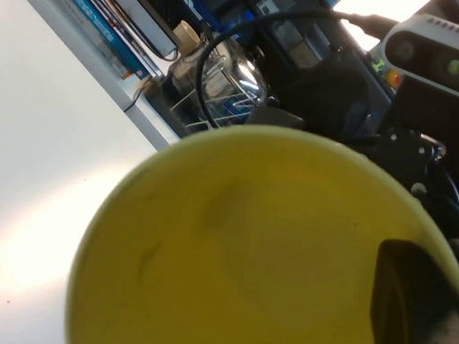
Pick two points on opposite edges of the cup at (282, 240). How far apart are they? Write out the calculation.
Real size ~ 8.0 cm
Endpoints: (82, 240), (446, 240)
Size in the image = 446 - 82 = 364 px
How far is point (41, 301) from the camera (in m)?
0.51
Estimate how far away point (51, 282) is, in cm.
53.5
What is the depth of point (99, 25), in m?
0.94
